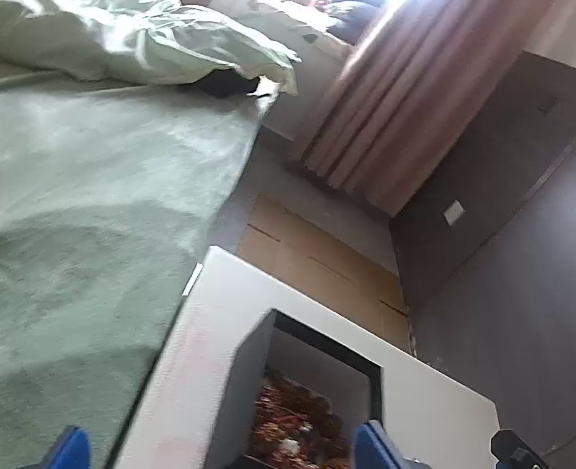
(1) how far away is the point at x=310, y=43 from the camera in this shot
[A] 1.6 meters
[B] 1.1 meters
Solution: [A] 1.6 meters
(2) Which has the larger distance to the camera, the point at x=334, y=138 or the point at x=425, y=350?
[A] the point at x=425, y=350
[B] the point at x=334, y=138
Solution: [B] the point at x=334, y=138
(3) What distance separates the point at x=362, y=126 from the camera?
[A] 1.0 meters
[B] 1.6 meters
Solution: [B] 1.6 meters
(4) From the camera, how far is the point at x=148, y=180?
[A] 0.4 meters
[B] 0.7 meters
Solution: [A] 0.4 meters
